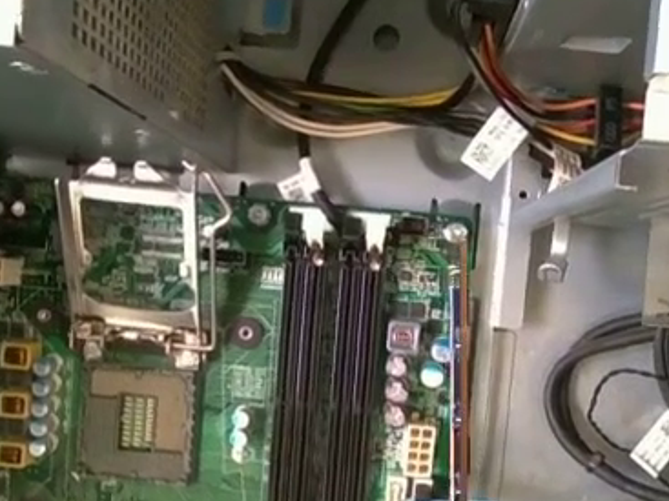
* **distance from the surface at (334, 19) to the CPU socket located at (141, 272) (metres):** 0.118
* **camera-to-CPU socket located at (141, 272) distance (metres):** 0.274
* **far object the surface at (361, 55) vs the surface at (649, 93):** surface at (361, 55)
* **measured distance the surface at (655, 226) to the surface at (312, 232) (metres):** 0.112
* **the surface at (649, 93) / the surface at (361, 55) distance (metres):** 0.172
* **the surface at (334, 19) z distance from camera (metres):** 0.280
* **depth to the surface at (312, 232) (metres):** 0.252
